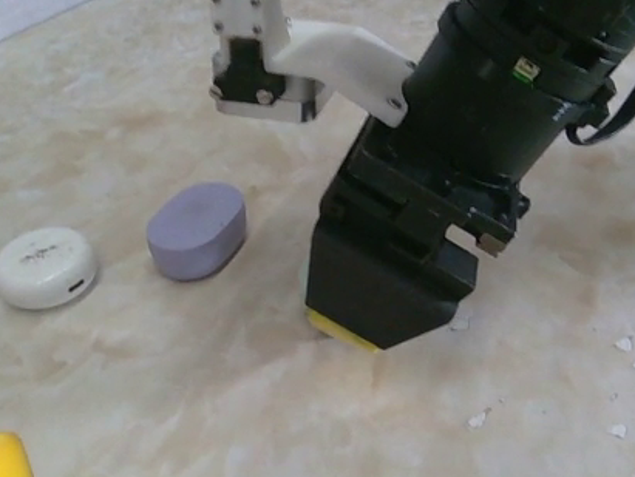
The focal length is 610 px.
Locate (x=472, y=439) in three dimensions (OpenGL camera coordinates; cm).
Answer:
(6.1, -7.9, -23.6)

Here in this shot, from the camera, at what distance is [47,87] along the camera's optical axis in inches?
19.49

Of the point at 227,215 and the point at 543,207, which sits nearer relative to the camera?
the point at 227,215

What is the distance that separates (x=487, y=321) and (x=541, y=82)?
0.426ft

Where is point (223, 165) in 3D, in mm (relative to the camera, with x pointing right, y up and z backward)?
(-60, 47, -395)

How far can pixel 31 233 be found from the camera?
0.314 meters

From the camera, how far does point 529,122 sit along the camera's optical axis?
0.195 metres

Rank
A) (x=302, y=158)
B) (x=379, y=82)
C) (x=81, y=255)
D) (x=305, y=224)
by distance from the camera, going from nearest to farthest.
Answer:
(x=379, y=82)
(x=81, y=255)
(x=305, y=224)
(x=302, y=158)

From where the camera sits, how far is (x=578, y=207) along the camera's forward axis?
1.136 feet

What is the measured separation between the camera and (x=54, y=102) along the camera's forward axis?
0.472m

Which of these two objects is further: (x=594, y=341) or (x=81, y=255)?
(x=81, y=255)

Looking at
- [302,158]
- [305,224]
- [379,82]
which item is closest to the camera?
[379,82]

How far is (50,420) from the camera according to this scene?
25.0 centimetres

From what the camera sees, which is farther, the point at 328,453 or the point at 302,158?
the point at 302,158

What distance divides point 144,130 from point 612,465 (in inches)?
13.96

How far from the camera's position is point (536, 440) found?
23.4 centimetres

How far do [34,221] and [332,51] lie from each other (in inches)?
8.93

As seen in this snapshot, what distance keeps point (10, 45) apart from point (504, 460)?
1.825 ft

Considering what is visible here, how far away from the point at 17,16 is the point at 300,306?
18.64 inches

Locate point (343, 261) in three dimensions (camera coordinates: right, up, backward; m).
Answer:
(0.010, -0.008, -0.217)

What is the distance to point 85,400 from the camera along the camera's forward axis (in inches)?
10.14

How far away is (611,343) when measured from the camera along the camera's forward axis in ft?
0.881

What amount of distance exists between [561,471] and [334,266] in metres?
0.115
